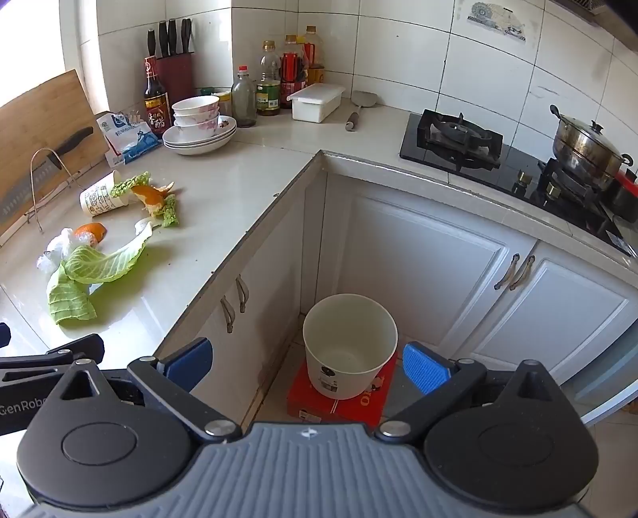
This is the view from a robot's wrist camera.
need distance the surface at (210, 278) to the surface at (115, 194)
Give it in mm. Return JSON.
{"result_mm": 216}

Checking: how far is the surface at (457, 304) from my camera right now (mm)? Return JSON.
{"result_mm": 855}

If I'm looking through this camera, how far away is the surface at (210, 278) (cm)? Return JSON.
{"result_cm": 36.5}

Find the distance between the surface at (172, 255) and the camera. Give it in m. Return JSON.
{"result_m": 0.386}

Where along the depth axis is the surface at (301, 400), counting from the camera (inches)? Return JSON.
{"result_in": 34.0}

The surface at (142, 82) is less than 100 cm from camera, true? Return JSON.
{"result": true}

